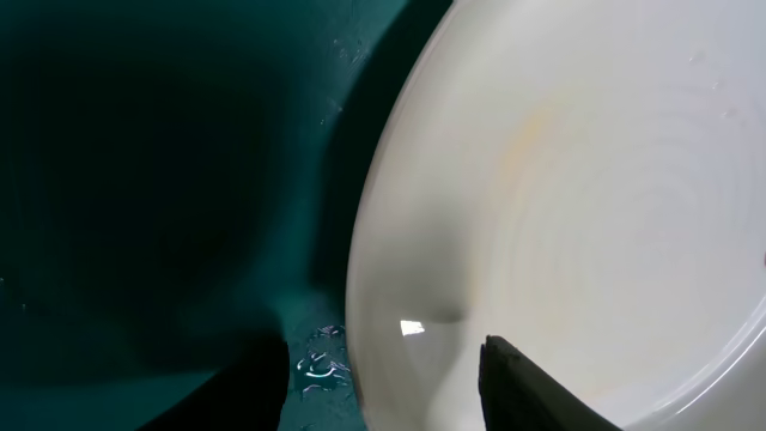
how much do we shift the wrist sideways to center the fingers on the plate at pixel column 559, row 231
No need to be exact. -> Right: 2 inches
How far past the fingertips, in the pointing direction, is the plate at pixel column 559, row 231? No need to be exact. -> 1 inch
